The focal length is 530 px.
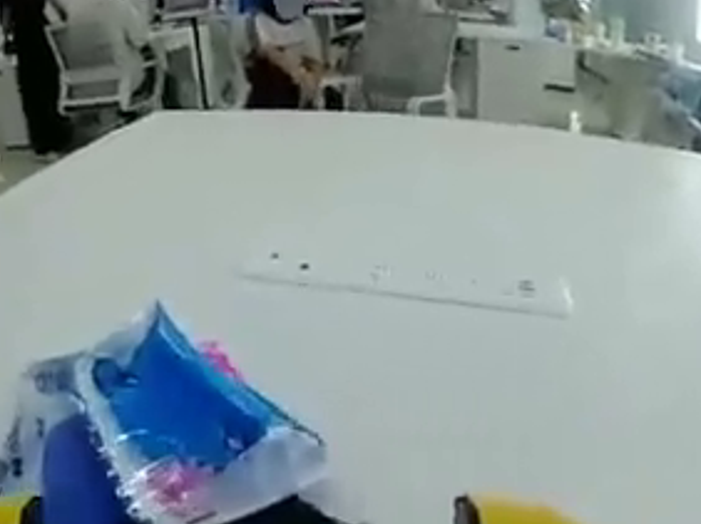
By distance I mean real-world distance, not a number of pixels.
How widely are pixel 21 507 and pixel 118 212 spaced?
553 mm

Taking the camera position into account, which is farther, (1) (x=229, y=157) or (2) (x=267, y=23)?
(2) (x=267, y=23)

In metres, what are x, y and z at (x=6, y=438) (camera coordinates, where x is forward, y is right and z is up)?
(0.272, -0.218, -0.116)

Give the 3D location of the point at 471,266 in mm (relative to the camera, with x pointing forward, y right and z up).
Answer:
(472, 111, -4)

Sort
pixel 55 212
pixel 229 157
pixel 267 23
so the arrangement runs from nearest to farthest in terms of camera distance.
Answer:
1. pixel 55 212
2. pixel 229 157
3. pixel 267 23

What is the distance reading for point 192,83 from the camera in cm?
333.7

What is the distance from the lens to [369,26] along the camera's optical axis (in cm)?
234.8

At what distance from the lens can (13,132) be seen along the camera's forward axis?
373.0 cm

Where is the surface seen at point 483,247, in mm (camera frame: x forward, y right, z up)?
(503, 131, 15)

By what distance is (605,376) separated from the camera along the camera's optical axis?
1.112 ft

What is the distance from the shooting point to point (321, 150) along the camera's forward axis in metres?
0.764

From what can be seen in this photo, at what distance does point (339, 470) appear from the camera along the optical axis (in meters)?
0.275

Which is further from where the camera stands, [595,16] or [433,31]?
[595,16]

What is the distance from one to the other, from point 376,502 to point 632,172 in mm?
675

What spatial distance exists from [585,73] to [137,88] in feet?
9.409

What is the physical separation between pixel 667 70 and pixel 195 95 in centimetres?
299.7

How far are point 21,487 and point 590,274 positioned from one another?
19.00 inches

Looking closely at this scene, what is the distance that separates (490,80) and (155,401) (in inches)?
115.34

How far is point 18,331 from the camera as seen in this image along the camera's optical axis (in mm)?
373

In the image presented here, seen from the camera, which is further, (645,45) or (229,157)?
(645,45)

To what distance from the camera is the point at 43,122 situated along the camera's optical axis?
3150mm

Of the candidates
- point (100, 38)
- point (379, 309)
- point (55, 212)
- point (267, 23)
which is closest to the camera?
point (379, 309)

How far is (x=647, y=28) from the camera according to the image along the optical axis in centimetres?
401.7
